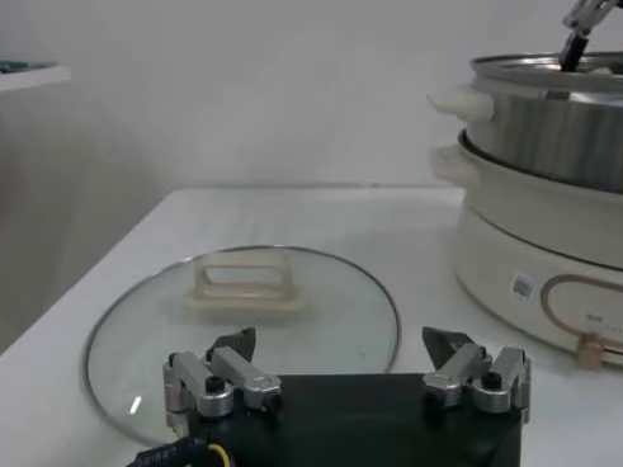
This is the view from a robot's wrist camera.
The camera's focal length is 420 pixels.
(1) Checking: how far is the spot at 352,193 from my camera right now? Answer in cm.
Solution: About 70.0 centimetres
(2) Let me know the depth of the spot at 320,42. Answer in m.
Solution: About 0.632 metres
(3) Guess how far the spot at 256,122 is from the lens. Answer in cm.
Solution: About 69.4 centimetres
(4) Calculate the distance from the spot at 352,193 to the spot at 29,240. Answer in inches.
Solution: About 25.0 inches
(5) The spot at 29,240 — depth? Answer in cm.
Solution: About 81.8 centimetres
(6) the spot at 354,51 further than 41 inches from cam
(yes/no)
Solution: No
